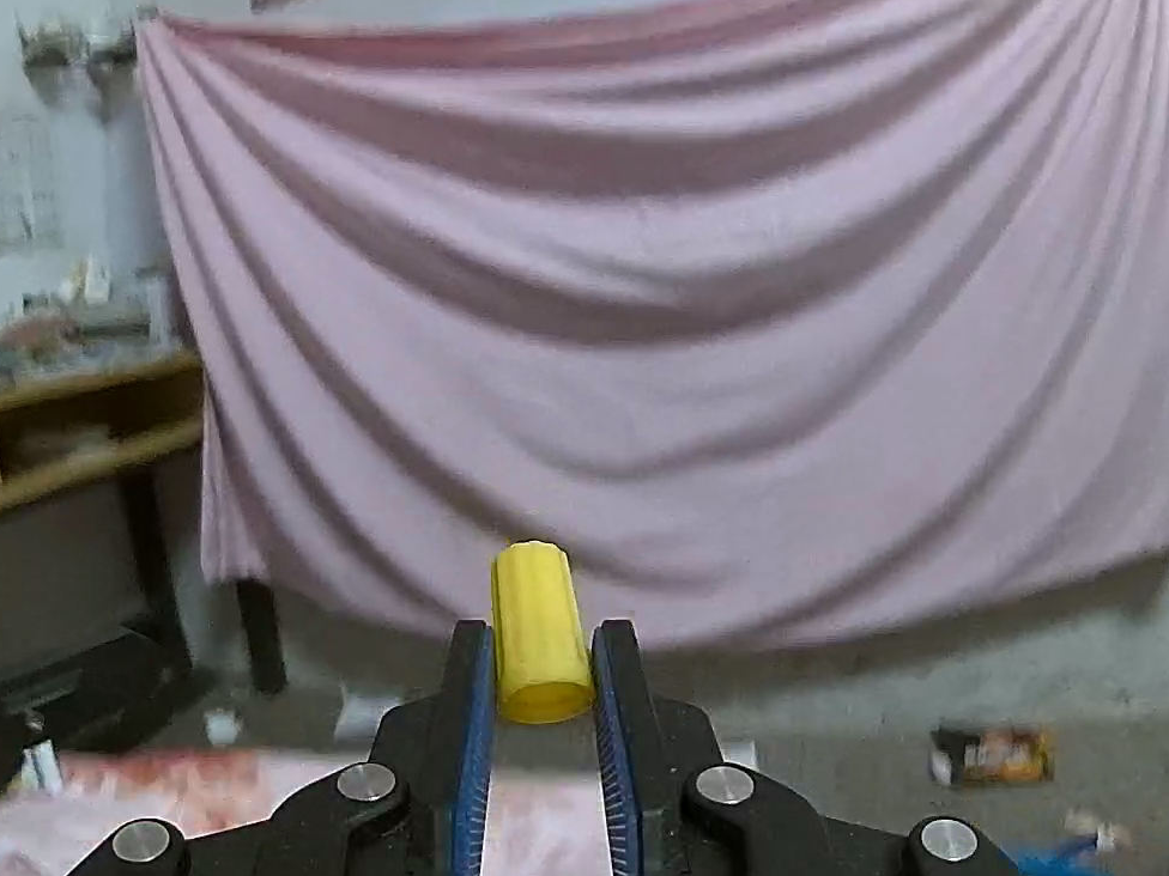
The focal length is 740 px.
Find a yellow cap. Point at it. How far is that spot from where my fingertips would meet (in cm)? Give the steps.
Where the fingertips would meet: at (536, 653), depth ≈ 12.9 cm
Yellow cap: at (532, 630), depth ≈ 11.4 cm
Forward = object depth − fingertip depth = 11.4 − 12.9 = -1.5 cm
Right of the fingertips ≈ -0.1 cm
Down from the fingertips ≈ -0.8 cm
Straight-line distance = √(forward² + right² + down²) = √((-1.5)² + (-0.1)² + (-0.8)²) = 1.7 cm
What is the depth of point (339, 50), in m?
1.04
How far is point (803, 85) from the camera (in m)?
0.89
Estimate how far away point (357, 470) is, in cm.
113.2
